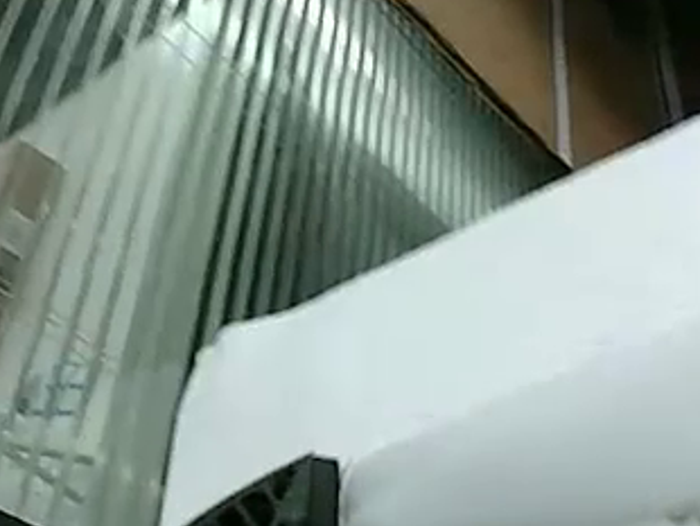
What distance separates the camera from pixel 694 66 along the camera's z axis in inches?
67.23

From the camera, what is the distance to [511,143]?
1.381 metres

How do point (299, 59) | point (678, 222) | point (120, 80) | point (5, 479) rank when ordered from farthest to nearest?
point (299, 59), point (120, 80), point (5, 479), point (678, 222)

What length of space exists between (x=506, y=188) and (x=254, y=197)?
0.451 m

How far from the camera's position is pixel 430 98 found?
1.290 meters

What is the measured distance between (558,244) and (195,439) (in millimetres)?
287

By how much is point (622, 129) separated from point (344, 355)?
3.392 feet

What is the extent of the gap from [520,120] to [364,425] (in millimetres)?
846

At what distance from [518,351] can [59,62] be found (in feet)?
1.720

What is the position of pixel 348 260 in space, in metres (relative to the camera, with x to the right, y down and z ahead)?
(-0.001, -0.002, 1.027)

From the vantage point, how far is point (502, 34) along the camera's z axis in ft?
4.726

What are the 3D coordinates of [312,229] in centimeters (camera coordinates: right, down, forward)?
(-3.6, -3.3, 100.9)

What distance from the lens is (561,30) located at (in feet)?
5.224

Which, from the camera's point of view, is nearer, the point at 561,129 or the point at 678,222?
the point at 678,222

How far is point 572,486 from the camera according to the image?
114 millimetres

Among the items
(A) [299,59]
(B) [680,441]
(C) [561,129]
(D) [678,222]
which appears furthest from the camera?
(C) [561,129]

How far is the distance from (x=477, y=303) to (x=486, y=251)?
37 millimetres

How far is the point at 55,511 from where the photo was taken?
0.683m

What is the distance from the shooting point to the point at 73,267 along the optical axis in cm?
78.9

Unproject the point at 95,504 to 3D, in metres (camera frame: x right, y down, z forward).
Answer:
(-0.176, 0.167, 0.705)

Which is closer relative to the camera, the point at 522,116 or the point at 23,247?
the point at 23,247

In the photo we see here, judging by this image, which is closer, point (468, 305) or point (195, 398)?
point (468, 305)

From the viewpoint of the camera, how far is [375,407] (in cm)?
59.0
